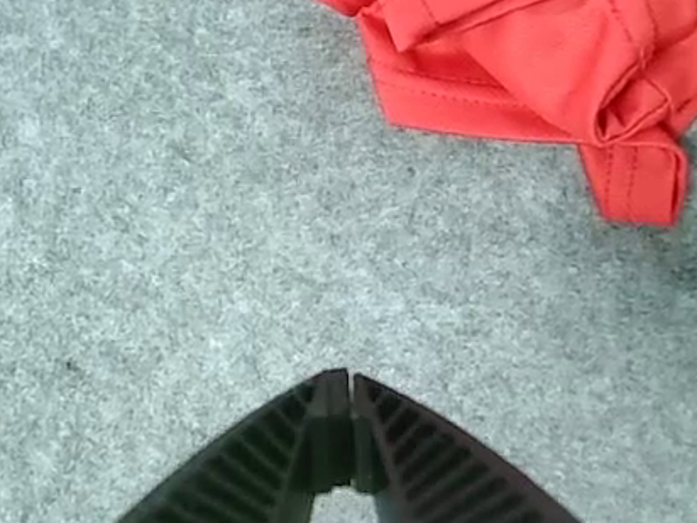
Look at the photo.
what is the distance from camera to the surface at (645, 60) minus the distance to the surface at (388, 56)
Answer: -1.3 inches
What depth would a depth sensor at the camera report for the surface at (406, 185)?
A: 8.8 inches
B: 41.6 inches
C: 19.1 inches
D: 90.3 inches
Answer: A
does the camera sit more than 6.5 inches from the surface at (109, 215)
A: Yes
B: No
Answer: A
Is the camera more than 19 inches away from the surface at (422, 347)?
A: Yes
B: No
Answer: B
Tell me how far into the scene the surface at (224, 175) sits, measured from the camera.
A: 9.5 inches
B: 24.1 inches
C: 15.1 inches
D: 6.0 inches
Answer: A
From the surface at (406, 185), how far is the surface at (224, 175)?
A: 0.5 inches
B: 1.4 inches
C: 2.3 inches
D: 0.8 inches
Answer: C
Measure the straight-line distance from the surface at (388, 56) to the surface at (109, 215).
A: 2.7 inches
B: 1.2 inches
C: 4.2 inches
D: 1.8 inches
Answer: C
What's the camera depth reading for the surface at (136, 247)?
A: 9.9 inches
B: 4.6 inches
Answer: A
